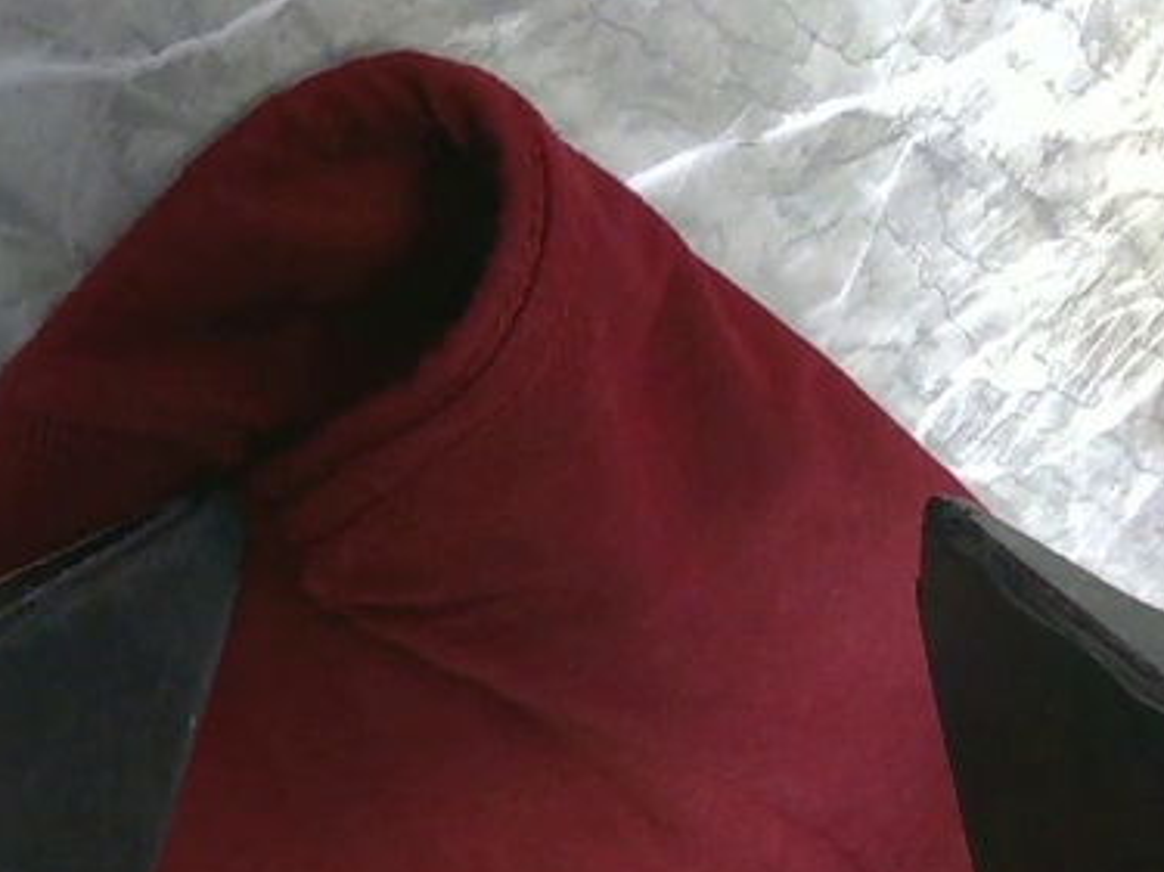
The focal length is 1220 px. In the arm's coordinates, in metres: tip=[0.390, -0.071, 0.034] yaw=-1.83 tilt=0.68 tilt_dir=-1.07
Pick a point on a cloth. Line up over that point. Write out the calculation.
Cloth: pixel (572, 715)
Where the gripper would land: (512, 466)
Gap right in the picture ≈ 0.013 m
Gap up in the picture ≈ -0.052 m
Picture right, in the arm's axes = (cos(yaw), sin(yaw)) = (cos(-1.83), sin(-1.83)) = (-0.256, -0.967)
Picture up, in the arm's axes = (-sin(yaw), cos(yaw)) = (0.967, -0.256)
Move = gap right · picture right + gap up · picture up = 0.013 · (-0.256, -0.967) + (-0.052) · (0.967, -0.256) = (-0.054, 0.001) m
Target = tip + move = (0.390, -0.071) + (-0.054, 0.001) = (0.336, -0.070) m
Distance to move = √((-0.054)² + 0.001²) = 0.054 m
Lined up before the move (within 0.02 m)? 0.054 ≥ 0.02, so no
